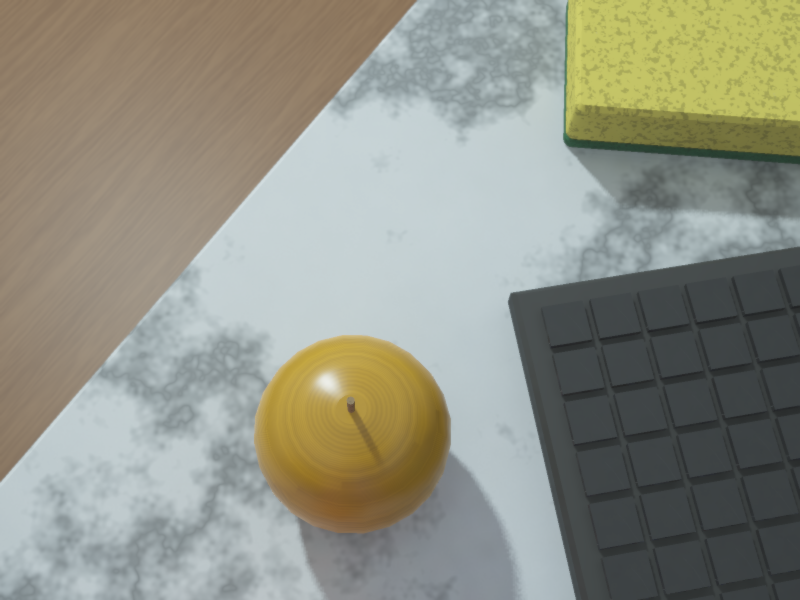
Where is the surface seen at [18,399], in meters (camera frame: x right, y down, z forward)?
(-0.419, 0.109, 1.189)

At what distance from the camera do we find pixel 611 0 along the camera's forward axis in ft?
1.46

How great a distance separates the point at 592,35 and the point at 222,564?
0.25 metres

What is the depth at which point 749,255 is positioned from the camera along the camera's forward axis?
0.43 metres

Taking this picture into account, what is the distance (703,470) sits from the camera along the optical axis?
1.282 ft

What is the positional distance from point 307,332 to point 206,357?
1.58 inches

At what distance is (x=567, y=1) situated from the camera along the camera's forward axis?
47.7cm

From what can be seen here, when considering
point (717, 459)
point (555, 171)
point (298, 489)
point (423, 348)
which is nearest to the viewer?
point (298, 489)

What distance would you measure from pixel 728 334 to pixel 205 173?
0.97m

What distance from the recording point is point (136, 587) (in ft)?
1.27

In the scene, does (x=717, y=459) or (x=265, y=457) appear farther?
(x=717, y=459)

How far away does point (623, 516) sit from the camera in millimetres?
384

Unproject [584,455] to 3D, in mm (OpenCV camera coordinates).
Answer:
(67, 56, 392)

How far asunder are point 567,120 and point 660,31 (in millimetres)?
51

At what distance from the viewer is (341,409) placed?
34.8 cm

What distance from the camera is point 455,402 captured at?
0.41m

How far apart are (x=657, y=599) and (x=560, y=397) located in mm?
79

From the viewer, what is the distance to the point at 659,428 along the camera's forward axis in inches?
15.58

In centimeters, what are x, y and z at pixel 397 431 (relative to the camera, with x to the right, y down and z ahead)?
(-0.1, 4.2, 34.9)

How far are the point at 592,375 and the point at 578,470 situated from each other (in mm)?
36

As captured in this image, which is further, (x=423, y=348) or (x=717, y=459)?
(x=423, y=348)

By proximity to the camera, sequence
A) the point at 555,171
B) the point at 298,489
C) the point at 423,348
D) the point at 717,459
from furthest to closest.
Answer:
the point at 555,171
the point at 423,348
the point at 717,459
the point at 298,489
